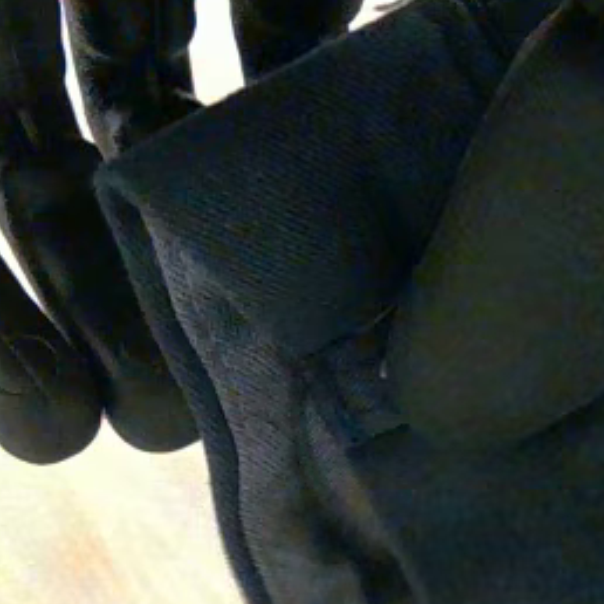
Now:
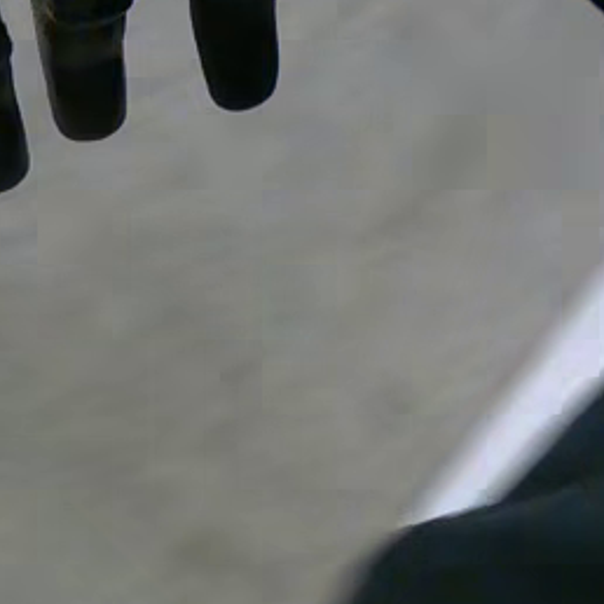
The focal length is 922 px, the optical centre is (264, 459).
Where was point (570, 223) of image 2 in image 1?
out of view
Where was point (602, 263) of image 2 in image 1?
out of view
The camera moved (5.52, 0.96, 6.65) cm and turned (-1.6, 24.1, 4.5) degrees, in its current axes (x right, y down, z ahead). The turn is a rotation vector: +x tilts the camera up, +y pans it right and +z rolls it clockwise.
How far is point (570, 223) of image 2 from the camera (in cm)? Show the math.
Same point in image 1: out of view, so can't triangulate
Depth by eye: about 76.0 cm
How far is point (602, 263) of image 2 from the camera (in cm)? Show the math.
Same point in image 1: out of view, so can't triangulate
Depth by eye: about 76.9 cm
